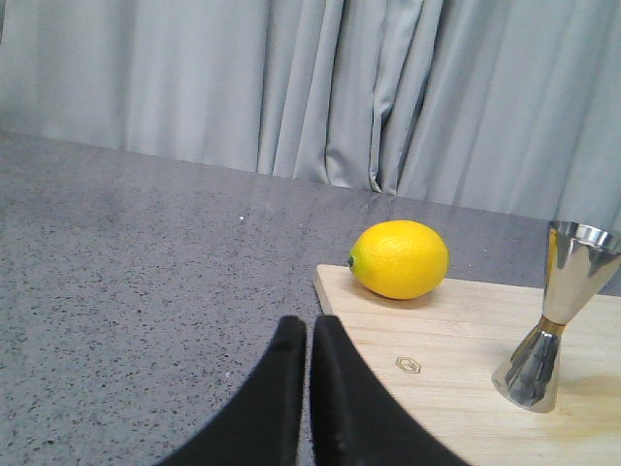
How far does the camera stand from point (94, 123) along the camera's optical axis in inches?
27.25

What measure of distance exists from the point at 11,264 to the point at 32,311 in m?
0.069

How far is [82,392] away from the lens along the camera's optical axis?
0.268m

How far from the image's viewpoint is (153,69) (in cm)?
69.5

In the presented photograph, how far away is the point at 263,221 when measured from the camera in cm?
56.2

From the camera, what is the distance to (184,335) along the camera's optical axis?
33.3 cm

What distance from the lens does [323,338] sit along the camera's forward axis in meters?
0.101

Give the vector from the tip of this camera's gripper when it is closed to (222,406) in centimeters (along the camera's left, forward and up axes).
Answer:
(5.1, 16.2, -7.8)

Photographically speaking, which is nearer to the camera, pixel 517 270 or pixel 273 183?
pixel 517 270

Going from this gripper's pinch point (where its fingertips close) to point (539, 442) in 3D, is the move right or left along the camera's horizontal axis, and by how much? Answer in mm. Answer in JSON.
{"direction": "right", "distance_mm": 133}

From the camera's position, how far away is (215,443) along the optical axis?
0.066m

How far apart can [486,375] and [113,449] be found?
0.238 metres

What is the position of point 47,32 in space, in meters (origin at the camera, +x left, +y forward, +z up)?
(0.346, 0.633, 0.237)

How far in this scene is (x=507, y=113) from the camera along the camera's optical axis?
0.792 m

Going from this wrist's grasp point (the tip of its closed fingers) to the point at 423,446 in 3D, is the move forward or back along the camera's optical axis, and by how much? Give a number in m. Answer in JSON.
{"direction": "back", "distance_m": 0.049}

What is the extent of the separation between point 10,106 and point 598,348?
0.750 m

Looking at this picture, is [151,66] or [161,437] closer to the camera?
[161,437]

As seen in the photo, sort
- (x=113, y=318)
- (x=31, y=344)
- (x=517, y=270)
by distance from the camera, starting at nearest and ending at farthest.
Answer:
(x=31, y=344) < (x=113, y=318) < (x=517, y=270)

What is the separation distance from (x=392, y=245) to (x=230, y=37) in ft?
1.425

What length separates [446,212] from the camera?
76.1 centimetres

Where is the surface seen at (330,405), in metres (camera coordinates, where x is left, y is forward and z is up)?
(-0.003, 0.081, -0.032)

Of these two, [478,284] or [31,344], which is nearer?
[31,344]

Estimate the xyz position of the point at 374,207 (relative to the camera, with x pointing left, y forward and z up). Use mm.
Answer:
(-93, 703, 9)

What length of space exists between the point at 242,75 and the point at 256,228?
26.8cm

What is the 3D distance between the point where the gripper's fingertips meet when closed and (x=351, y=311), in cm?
26.2

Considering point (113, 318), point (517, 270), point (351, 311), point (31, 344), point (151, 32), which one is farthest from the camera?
point (151, 32)

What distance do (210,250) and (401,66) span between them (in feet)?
1.353
